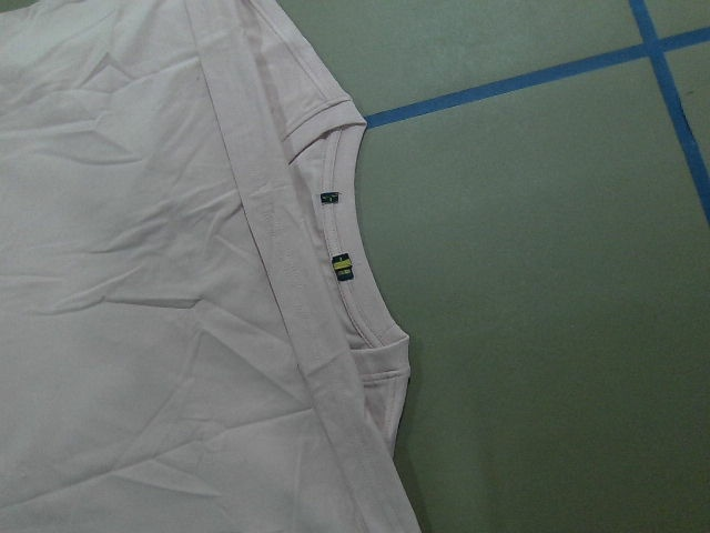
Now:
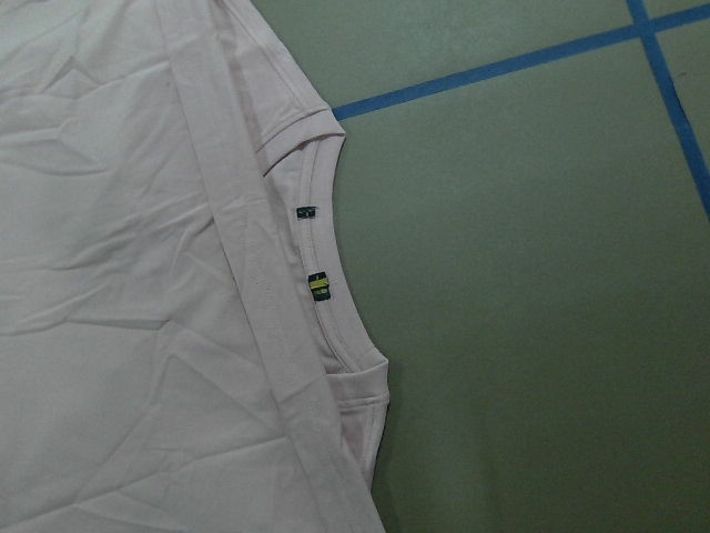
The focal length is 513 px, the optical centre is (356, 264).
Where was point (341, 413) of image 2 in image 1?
[364, 386]
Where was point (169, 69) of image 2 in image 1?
[199, 64]
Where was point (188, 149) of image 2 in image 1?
[217, 139]
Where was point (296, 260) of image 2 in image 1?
[321, 243]
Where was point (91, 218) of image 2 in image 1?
[127, 204]
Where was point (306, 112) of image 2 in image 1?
[329, 103]
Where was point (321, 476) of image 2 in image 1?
[346, 444]
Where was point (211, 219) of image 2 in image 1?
[240, 204]
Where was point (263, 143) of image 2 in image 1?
[288, 133]
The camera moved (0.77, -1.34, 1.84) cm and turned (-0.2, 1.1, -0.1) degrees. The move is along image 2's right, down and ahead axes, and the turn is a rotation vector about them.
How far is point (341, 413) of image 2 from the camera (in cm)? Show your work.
Match in image 1: (364, 386)
Lens distortion: small
Without the rotation = (364, 386) rotated by (0.2, -1.1, 0.1) degrees = (354, 384)
Shift in y = 384 − 413 = -29 px
Pixels from centre = 384 − 264 = 120 px
Depth = (focal length × move down − pixels from centre × move ahead) ÷ shift = (513 × (-1.34) − 120 × 1.84) ÷ (-29) = (-687.42 − 220.8) ÷ (-29) = -908.22 ÷ (-29) = 31.3 cm
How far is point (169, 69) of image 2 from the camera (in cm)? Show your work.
Match in image 1: (199, 64)
Lens distortion: small
Without the rotation = (199, 64) rotated by (0.2, -1.1, 0.1) degrees = (188, 60)
Shift in x = 188 − 169 = 19 px
Pixels from centre = 188 − 356 = -168 px
Depth = (focal length × move right − pixels from centre × move ahead) ÷ shift = (513 × 0.77 − (-168) × 1.84) ÷ 19 = (395.01 − (-309.12)) ÷ 19 = 704.13 ÷ 19 = 37.1 cm
